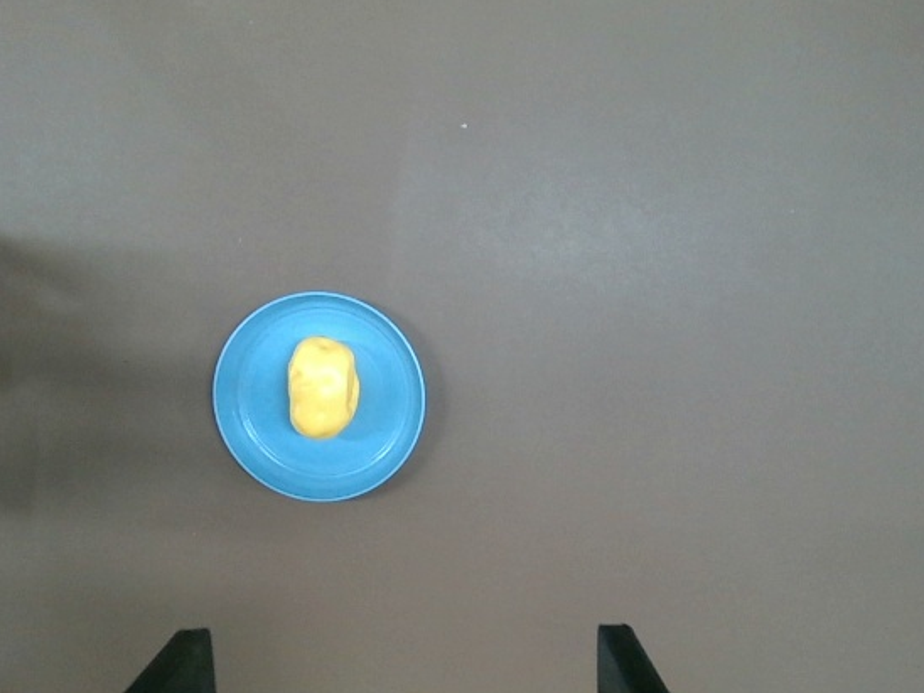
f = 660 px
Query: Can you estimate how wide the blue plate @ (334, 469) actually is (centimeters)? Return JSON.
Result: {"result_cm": 19.6}
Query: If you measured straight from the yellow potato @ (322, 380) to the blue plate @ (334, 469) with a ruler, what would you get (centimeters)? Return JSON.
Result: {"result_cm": 10.1}
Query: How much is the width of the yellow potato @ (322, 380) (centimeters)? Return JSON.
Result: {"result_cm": 6.1}
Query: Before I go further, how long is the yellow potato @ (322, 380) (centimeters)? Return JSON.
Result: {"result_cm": 9.0}
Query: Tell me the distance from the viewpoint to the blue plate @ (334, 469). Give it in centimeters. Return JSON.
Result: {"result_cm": 63.2}
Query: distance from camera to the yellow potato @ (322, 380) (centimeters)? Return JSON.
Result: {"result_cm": 57.7}
